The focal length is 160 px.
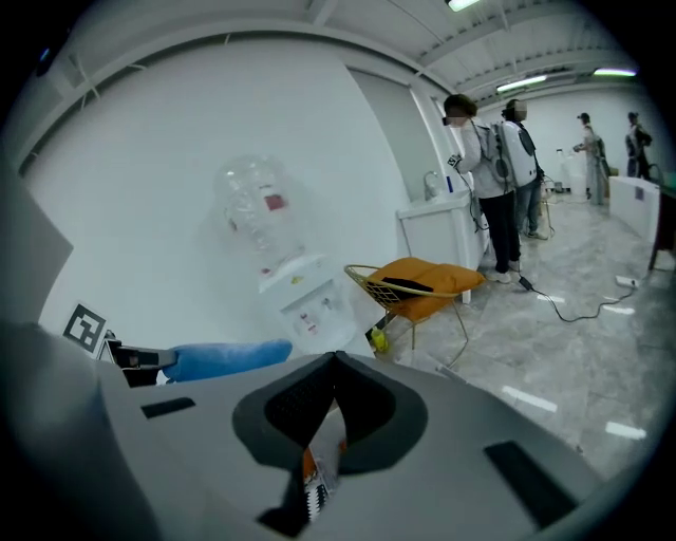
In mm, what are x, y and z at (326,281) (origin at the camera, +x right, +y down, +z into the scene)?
(-46, 27, 629)

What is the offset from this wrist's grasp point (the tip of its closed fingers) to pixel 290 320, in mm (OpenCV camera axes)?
(-177, 125, 485)

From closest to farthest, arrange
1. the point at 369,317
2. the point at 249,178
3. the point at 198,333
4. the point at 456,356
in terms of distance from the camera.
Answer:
the point at 249,178 → the point at 198,333 → the point at 456,356 → the point at 369,317

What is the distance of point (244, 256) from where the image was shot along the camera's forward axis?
712mm

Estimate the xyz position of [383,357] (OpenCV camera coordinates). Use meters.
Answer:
(0.310, 0.567, 1.001)

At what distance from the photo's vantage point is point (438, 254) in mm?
1066

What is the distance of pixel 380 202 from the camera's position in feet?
3.56

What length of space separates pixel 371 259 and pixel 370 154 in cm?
77.6

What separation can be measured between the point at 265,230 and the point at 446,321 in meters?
1.25

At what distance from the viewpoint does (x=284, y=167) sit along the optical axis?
2.417ft

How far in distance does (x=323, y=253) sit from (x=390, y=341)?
2.629 feet

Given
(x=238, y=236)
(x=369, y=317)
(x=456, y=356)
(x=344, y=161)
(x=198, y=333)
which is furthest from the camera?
(x=369, y=317)

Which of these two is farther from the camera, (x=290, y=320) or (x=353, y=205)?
(x=353, y=205)

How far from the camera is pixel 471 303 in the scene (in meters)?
1.02

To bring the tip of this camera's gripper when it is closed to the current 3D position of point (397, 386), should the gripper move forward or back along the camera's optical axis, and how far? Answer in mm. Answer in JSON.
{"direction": "back", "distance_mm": 44}

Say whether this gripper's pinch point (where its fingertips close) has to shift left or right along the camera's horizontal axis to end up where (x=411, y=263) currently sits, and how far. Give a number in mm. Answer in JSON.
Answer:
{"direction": "right", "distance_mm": 417}

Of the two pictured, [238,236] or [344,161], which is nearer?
[238,236]

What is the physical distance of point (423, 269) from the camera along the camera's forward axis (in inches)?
27.97

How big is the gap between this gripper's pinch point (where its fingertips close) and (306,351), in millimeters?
619

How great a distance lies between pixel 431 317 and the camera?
1115 mm

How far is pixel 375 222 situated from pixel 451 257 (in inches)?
23.58

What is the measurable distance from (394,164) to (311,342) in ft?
4.65

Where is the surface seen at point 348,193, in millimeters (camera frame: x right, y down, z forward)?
(60, -510, 943)

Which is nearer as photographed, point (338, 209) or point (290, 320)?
point (290, 320)

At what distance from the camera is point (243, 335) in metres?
0.74

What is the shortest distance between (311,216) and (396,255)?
28.94 inches

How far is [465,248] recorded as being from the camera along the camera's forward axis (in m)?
0.90
